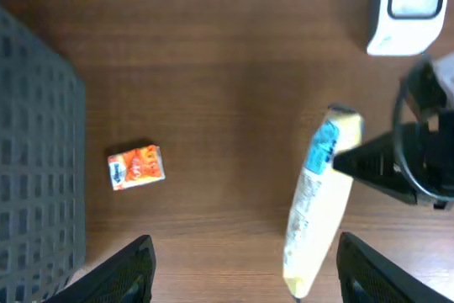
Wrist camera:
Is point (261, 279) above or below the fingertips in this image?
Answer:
Below.
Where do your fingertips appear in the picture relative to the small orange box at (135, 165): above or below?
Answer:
Below.
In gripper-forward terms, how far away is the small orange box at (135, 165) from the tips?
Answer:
284 millimetres.
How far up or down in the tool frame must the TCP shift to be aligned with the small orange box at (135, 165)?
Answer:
124 millimetres down.
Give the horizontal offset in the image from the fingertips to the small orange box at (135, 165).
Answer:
167 millimetres left.
